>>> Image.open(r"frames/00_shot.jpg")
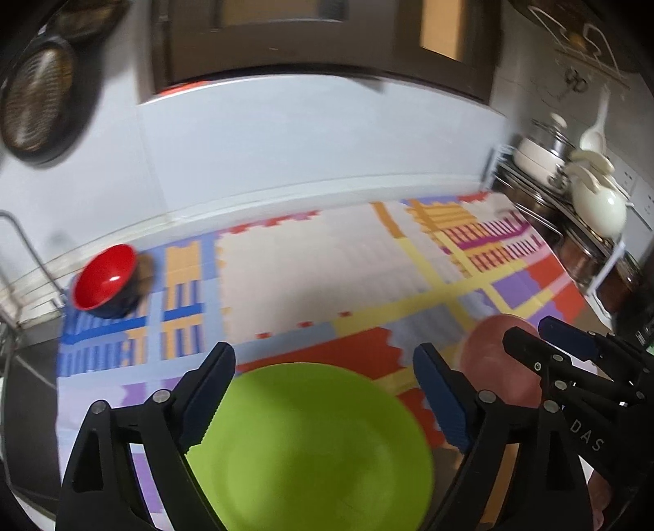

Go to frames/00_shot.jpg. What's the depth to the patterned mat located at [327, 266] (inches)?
The patterned mat located at [327, 266] sits 13.5 inches from the camera.
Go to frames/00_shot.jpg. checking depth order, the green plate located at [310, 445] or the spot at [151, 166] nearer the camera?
Measured from the camera, the closer of the green plate located at [310, 445] and the spot at [151, 166] is the green plate located at [310, 445].
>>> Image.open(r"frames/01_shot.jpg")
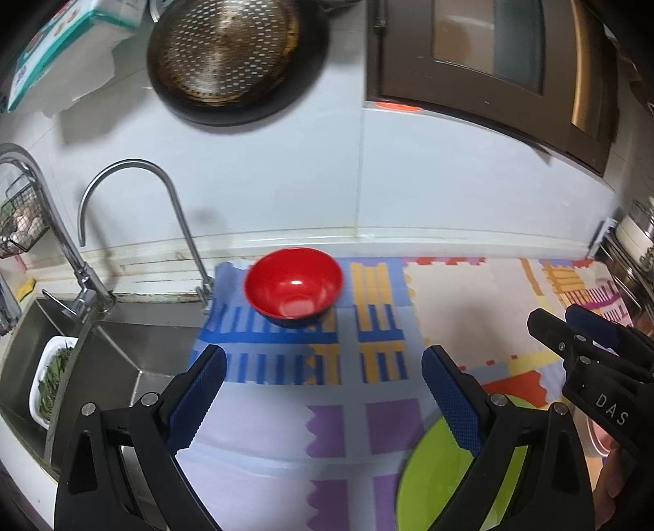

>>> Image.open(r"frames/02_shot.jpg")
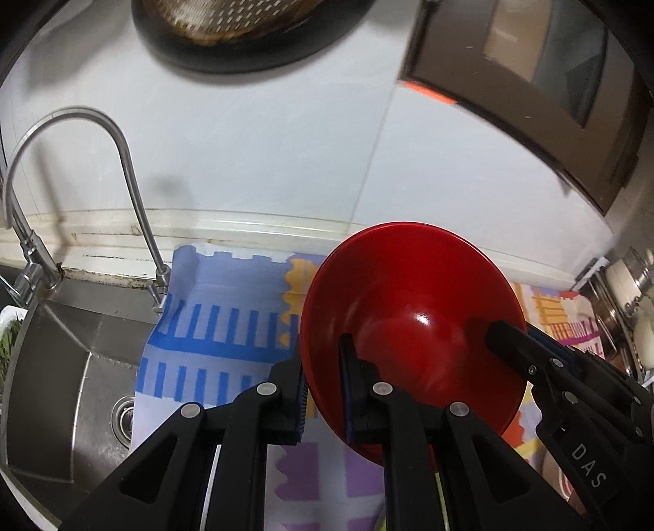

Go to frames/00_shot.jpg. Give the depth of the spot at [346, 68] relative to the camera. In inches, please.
The image puts the spot at [346, 68] at a depth of 10.6 inches.
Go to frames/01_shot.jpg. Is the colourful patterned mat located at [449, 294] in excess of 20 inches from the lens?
No.
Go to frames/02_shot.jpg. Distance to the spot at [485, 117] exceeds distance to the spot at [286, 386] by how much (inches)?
The distance from the camera to the spot at [485, 117] exceeds that to the spot at [286, 386] by 5.6 inches.
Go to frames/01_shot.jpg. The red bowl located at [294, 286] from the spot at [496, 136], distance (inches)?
Going straight from the red bowl located at [294, 286] to the spot at [496, 136] covers 14.8 inches.
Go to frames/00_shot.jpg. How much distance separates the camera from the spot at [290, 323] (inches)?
The image puts the spot at [290, 323] at a depth of 11.0 inches.
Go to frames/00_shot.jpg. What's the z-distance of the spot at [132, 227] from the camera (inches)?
Judging by eye, the spot at [132, 227] is 12.4 inches from the camera.
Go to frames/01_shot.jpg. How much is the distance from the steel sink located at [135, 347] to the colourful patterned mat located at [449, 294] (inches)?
The 3D distance between the steel sink located at [135, 347] and the colourful patterned mat located at [449, 294] comes to 19.5 inches.
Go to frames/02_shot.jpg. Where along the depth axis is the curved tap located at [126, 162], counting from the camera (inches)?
The estimated depth of the curved tap located at [126, 162] from the camera is 5.2 inches.
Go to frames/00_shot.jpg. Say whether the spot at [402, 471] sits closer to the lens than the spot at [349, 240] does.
Yes.
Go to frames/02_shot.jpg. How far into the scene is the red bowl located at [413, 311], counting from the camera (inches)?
Seen from the camera, the red bowl located at [413, 311] lies at a depth of 5.8 inches.
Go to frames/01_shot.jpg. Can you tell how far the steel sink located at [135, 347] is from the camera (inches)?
The steel sink located at [135, 347] has a depth from the camera of 11.7 inches.
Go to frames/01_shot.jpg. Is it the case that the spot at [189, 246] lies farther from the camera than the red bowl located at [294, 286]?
No.
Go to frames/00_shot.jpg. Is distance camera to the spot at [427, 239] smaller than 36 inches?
Yes.
